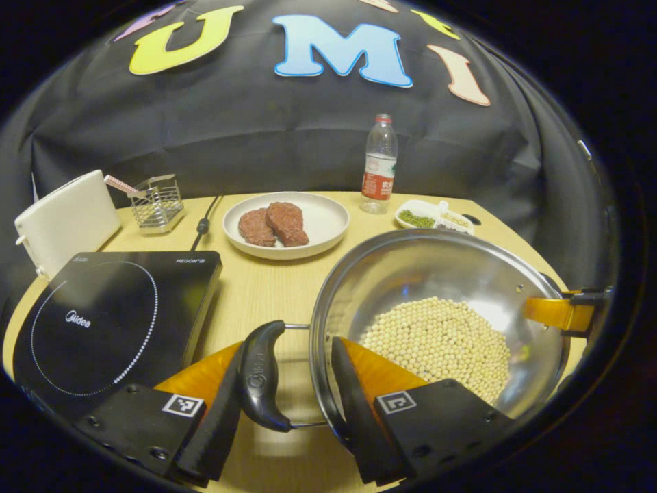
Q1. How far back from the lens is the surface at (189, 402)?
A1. 51 millimeters

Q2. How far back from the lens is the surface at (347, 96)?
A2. 414 millimeters

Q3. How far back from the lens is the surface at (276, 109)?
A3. 410 millimeters

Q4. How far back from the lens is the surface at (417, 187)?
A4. 581 millimeters

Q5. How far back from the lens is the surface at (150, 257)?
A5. 200 millimeters

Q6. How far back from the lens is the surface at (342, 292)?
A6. 184 millimeters

